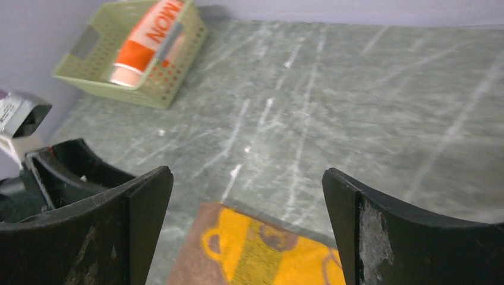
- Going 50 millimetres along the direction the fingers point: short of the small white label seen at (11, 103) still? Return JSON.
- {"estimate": true}
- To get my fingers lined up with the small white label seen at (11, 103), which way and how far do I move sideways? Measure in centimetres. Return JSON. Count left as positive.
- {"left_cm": 23.0}
